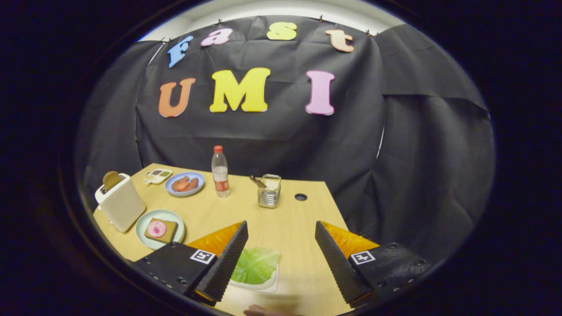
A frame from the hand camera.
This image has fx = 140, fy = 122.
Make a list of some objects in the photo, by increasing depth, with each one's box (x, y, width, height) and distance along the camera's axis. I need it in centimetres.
1. plastic bottle: [212, 145, 18, 52]; 46.6 cm
2. metal wire basket: [258, 174, 23, 34]; 48.4 cm
3. brown meat piece: [171, 176, 18, 16]; 49.4 cm
4. colorful foam letter: [209, 68, 61, 44]; 66.4 cm
5. colorful foam letter: [305, 70, 30, 45]; 69.8 cm

